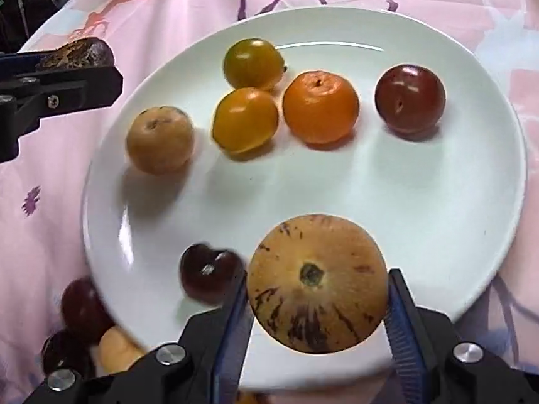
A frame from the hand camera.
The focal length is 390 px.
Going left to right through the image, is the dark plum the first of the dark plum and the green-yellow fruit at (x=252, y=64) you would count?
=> no
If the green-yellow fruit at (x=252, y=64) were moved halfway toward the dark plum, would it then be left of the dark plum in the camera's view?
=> yes
